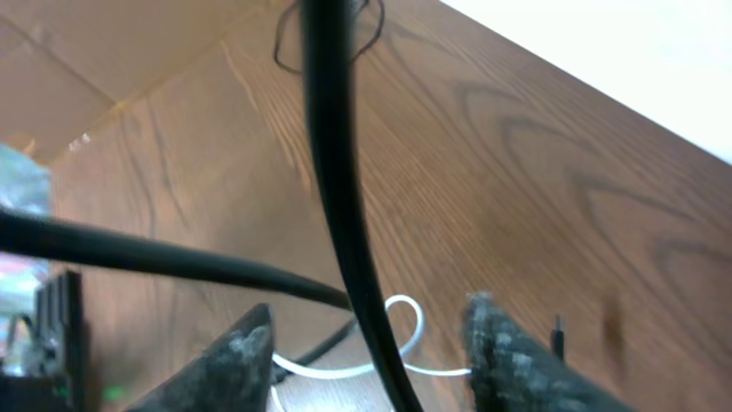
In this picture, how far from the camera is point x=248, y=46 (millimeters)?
748
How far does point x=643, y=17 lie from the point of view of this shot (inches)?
13.2
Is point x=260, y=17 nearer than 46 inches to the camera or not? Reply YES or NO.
YES
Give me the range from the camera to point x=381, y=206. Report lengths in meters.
0.461
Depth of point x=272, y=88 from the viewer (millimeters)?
652
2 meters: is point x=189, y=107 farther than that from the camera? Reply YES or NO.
NO
